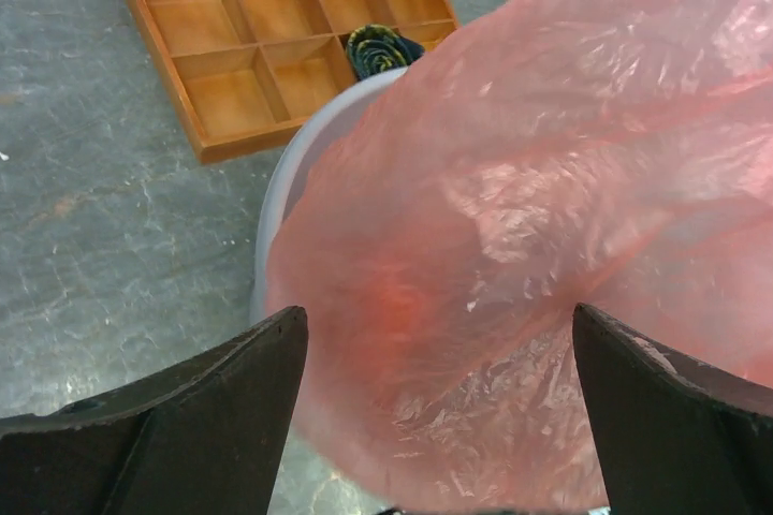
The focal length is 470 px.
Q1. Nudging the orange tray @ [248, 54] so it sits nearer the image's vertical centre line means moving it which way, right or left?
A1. right

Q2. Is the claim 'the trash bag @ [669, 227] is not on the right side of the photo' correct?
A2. no

